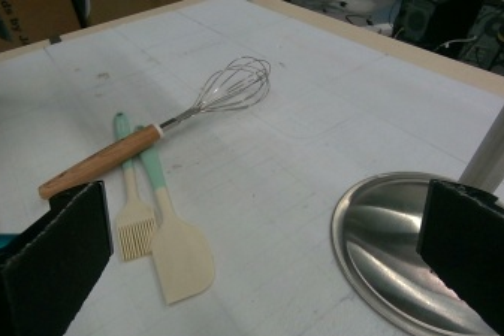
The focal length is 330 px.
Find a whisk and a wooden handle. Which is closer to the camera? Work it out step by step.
Whisk: at (237, 87), depth ≈ 41.5 cm
Wooden handle: at (130, 145), depth ≈ 31.0 cm
Compare the depths: 31.0 < 41.5
Closer: wooden handle
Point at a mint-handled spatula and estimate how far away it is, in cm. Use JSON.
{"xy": [181, 250], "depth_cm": 24.7}
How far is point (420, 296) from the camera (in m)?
0.205
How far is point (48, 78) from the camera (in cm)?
47.1
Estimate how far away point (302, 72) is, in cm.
42.9
